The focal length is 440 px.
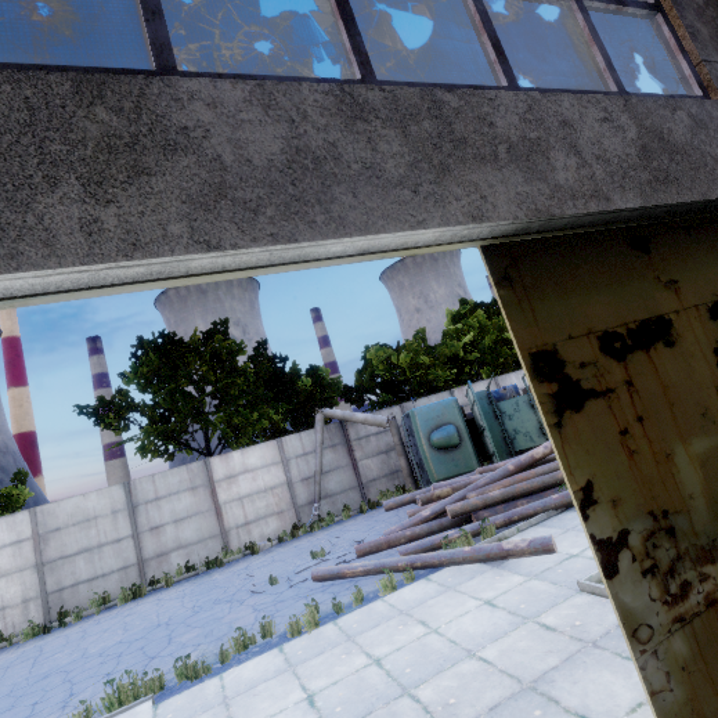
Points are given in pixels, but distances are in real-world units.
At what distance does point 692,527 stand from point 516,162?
7.84 ft

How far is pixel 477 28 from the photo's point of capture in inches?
120

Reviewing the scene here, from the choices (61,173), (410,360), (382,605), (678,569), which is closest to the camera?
(61,173)

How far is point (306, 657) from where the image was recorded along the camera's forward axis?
23.3ft

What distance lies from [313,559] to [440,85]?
12.7m

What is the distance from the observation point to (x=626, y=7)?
3777 mm

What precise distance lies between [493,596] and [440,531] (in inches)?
172

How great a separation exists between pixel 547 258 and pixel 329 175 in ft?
5.05

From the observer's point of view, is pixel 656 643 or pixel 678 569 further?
pixel 678 569

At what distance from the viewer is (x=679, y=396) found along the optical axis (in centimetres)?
295

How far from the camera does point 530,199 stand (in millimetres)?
2615

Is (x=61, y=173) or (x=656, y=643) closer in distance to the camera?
(x=61, y=173)

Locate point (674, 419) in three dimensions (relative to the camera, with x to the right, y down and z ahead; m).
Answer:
(1.99, 0.38, 2.88)

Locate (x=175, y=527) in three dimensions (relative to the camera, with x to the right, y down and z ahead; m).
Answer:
(-6.81, 6.19, 16.35)

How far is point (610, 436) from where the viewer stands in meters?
2.65

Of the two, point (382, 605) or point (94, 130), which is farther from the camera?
point (382, 605)

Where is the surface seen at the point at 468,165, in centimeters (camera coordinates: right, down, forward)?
(62, -111, 251)

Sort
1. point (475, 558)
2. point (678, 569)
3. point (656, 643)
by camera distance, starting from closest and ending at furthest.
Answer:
1. point (656, 643)
2. point (678, 569)
3. point (475, 558)

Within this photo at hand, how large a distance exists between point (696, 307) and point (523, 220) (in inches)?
66.2

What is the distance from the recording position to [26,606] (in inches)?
561

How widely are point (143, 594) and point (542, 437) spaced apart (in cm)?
1521

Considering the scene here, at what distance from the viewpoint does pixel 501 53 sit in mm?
2988

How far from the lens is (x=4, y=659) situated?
1193cm
